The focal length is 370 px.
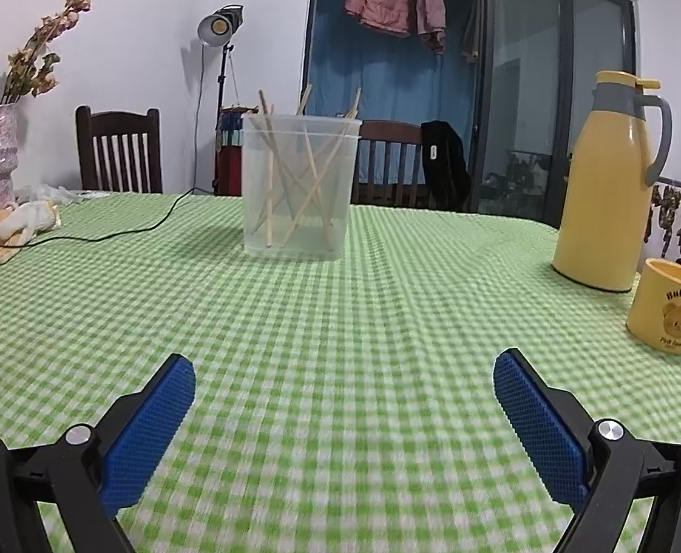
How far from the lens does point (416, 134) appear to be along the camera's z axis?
4.112 feet

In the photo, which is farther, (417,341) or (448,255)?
(448,255)

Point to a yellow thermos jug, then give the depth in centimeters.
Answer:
(606, 191), 40.8 centimeters

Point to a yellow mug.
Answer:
[673,306]

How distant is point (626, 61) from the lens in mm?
1813

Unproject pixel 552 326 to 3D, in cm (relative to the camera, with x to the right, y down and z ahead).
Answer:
(21.4, 5.5, 33.4)

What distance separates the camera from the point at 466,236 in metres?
0.650

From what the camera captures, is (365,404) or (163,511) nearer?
(163,511)

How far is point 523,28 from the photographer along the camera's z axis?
182.4cm

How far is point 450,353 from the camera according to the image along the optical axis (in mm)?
289

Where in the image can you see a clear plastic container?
(300, 191)

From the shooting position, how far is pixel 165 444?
9.0cm

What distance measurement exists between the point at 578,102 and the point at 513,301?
2.464 m

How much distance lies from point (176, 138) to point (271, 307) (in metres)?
1.707

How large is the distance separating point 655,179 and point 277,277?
0.509 m

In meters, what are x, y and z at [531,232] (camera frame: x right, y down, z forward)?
(0.415, -0.090, 0.732)

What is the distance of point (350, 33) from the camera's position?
9.213ft

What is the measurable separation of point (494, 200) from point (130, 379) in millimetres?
2493

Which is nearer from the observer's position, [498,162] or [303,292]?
[303,292]

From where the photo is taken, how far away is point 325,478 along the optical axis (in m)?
0.171
